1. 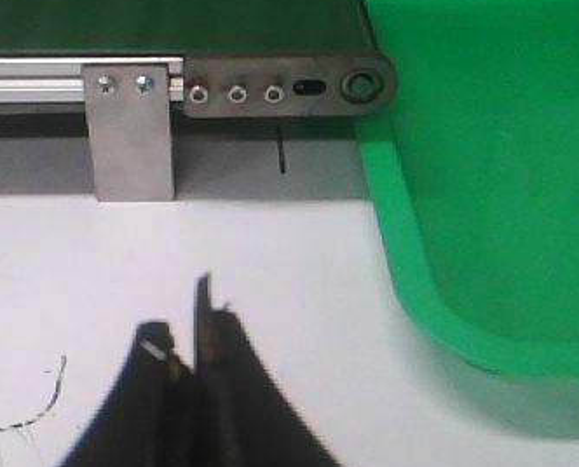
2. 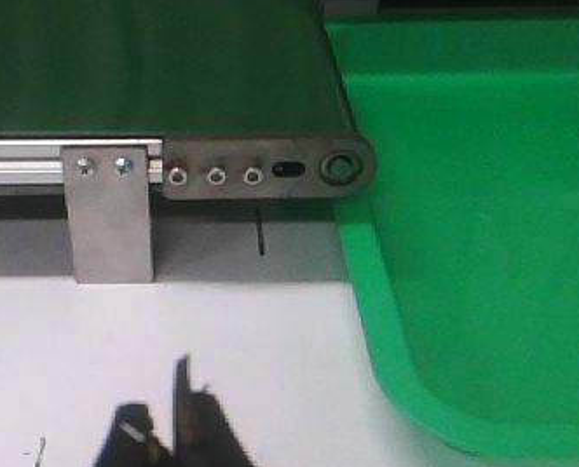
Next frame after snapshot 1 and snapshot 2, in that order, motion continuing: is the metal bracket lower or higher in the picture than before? lower
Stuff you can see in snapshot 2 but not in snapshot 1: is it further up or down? up
